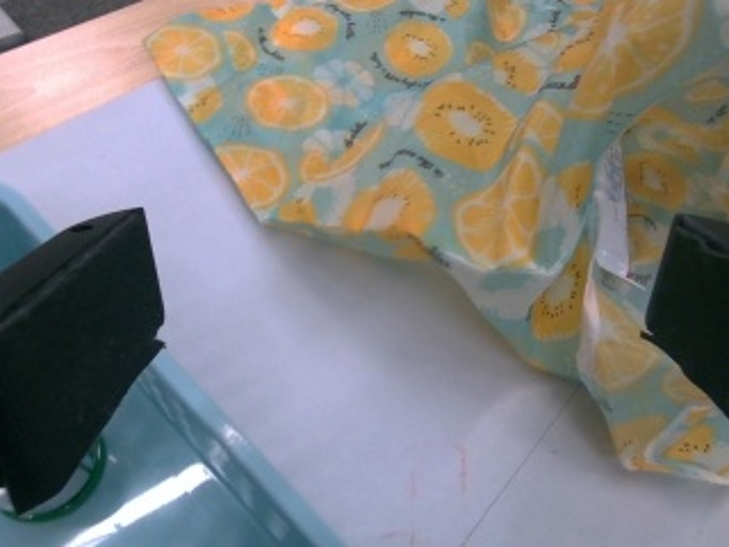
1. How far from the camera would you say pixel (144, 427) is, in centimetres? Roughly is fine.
Around 21 centimetres.
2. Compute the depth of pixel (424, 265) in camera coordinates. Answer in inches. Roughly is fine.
Around 11 inches.
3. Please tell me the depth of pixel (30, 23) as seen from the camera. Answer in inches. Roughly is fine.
Around 47 inches.
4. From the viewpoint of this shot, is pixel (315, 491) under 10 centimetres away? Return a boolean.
False
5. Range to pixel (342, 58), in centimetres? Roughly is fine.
Around 33 centimetres.
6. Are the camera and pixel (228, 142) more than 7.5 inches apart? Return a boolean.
True
